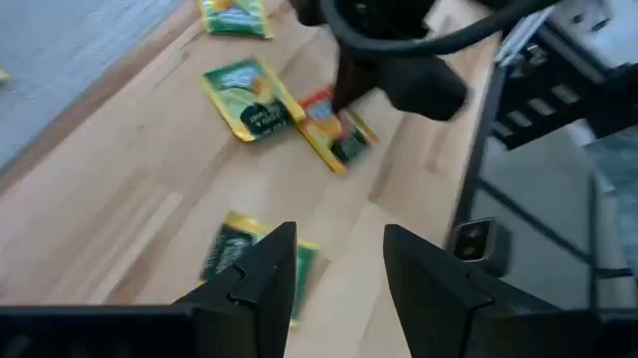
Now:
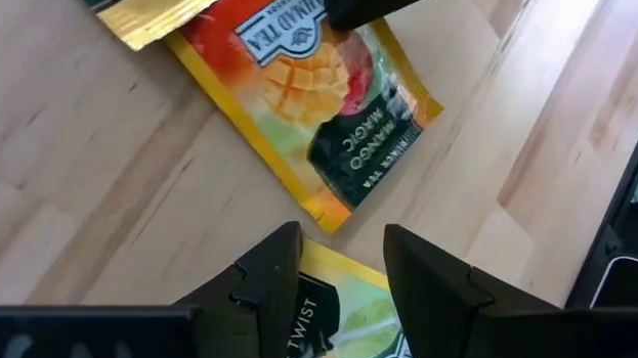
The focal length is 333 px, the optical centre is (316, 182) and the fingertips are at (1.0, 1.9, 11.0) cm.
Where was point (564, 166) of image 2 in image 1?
[411, 181]
